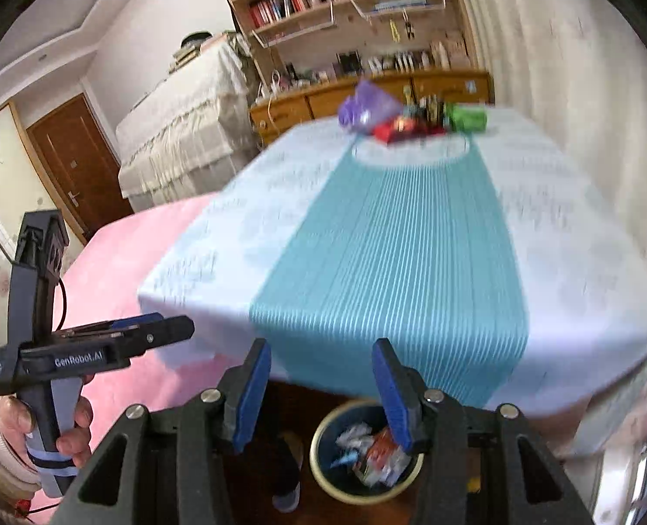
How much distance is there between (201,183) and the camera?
4.935ft

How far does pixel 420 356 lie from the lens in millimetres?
175

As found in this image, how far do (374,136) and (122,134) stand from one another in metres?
2.413

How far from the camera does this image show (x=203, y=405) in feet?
0.223

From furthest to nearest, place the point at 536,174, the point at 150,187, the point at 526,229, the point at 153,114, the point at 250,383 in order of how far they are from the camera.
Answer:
the point at 150,187 → the point at 153,114 → the point at 536,174 → the point at 526,229 → the point at 250,383

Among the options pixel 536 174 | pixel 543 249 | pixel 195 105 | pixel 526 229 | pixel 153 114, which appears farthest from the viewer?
pixel 153 114

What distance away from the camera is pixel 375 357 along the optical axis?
113 millimetres

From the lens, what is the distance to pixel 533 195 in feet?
0.779

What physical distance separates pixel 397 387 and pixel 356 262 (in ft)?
0.550

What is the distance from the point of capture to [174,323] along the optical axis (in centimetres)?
16.7

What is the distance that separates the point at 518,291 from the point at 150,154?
2.093 m

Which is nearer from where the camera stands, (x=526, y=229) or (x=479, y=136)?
(x=526, y=229)

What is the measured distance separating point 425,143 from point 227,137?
119.6 centimetres

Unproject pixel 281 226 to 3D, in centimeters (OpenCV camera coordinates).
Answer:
(-5.1, -4.4, 32.4)

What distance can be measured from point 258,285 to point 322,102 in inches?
44.36

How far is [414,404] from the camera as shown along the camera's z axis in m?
0.071

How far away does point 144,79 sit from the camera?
154.9cm

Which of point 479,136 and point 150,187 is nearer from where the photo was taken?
point 479,136

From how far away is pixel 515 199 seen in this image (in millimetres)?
241

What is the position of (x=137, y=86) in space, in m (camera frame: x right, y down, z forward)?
(-1.718, -1.680, 1.612)

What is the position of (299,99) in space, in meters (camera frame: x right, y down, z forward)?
(-0.112, -0.781, 1.097)

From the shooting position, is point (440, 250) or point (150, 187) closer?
point (440, 250)

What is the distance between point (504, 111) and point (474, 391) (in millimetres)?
657
